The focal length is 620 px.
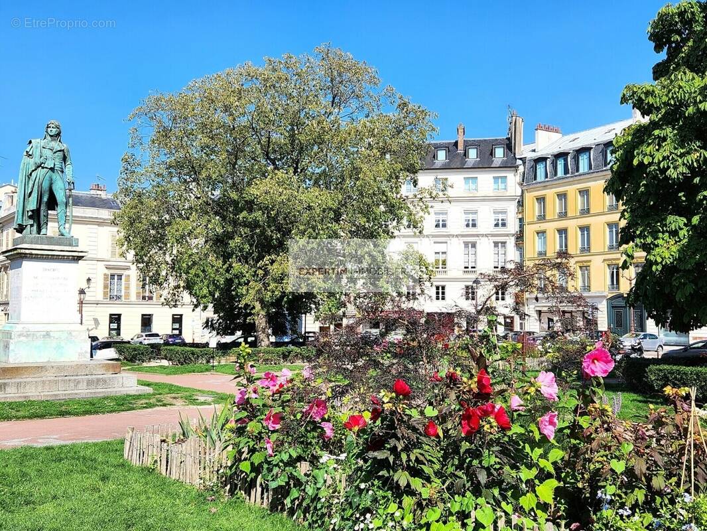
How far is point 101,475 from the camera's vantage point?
7211mm

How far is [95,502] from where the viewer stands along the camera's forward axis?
6234 mm

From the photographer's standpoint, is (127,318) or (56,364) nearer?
(56,364)

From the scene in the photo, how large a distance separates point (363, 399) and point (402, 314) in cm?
155

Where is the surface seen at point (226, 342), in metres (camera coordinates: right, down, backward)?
(-8.34, 5.07, -40.81)

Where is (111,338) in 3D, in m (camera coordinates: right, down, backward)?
(-17.38, 5.26, -44.59)

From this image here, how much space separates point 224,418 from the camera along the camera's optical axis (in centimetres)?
738

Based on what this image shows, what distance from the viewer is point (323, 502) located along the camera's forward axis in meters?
5.34

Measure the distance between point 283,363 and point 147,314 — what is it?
35.0 meters

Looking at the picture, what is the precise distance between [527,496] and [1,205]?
250 feet

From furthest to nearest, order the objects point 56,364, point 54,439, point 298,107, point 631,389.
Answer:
point 298,107
point 631,389
point 56,364
point 54,439

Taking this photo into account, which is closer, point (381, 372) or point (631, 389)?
point (381, 372)

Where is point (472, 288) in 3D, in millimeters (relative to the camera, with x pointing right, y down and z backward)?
(2752, 529, -14375)

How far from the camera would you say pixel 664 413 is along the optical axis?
475 centimetres

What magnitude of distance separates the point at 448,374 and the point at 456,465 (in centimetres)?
65

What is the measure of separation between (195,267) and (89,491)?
803 inches

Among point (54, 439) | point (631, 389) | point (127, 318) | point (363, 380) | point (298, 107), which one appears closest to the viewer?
point (363, 380)

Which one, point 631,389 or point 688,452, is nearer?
point 688,452

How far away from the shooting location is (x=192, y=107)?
1056 inches

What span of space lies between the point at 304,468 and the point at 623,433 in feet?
8.94

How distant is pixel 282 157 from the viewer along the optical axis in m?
29.1

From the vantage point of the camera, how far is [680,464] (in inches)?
172

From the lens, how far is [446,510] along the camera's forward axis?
172 inches
